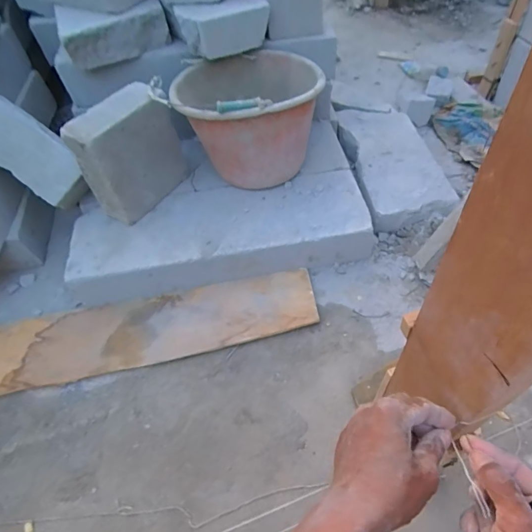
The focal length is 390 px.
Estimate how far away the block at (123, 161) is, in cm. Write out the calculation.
Edge pixels: (95, 104), (157, 204)
True span ≈ 23.1 cm
Apparent span = sqrt((157 - 95)^2 + (204 - 104)^2) = 118 px
Distance = focal length * true span / apparent span = 390 * 23.1 / 118 = 76.3 cm
